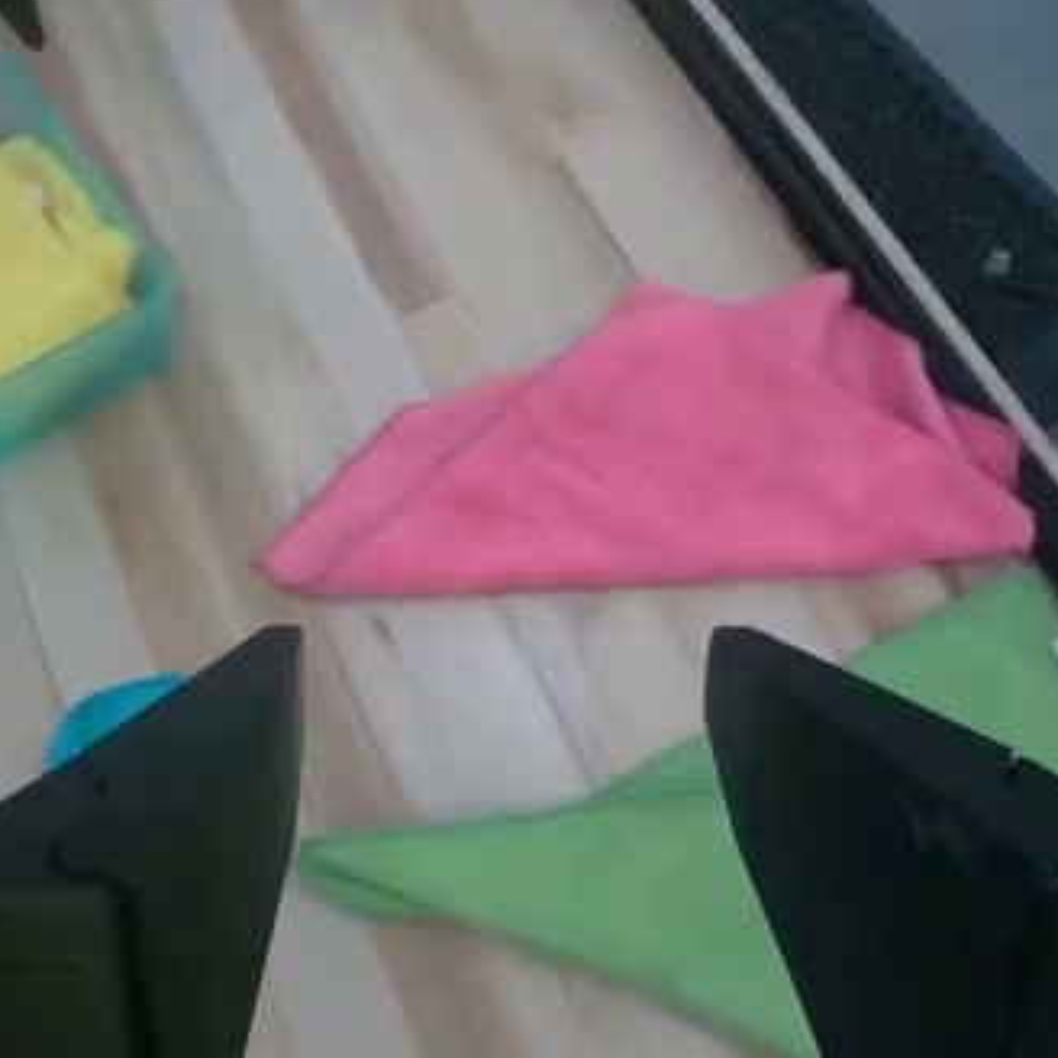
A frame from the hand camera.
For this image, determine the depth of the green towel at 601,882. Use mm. 430 millimeters
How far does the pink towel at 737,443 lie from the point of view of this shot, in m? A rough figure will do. 0.51 meters
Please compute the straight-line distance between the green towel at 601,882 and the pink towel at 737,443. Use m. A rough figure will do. 0.22 meters
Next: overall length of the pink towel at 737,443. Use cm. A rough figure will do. 30 centimeters
